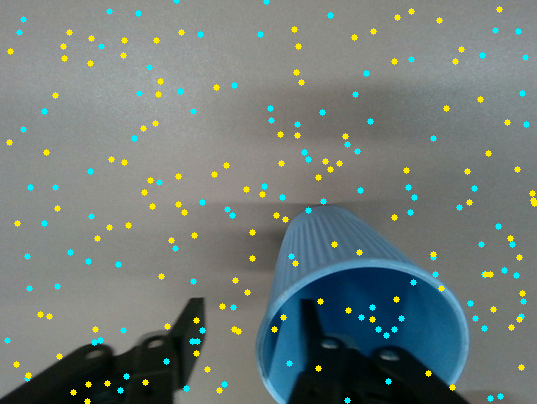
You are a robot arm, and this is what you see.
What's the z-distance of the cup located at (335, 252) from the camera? 12.2 cm
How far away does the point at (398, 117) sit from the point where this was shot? 19.9 cm
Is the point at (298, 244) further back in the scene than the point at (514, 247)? No
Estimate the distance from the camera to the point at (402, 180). 21.1 cm
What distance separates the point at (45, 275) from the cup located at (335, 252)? 22.0 cm
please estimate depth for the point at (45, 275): 23.2 cm
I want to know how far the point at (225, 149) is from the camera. 20.5 cm
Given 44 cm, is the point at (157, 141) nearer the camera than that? Yes
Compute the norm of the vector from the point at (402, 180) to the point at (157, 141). 15.9 cm
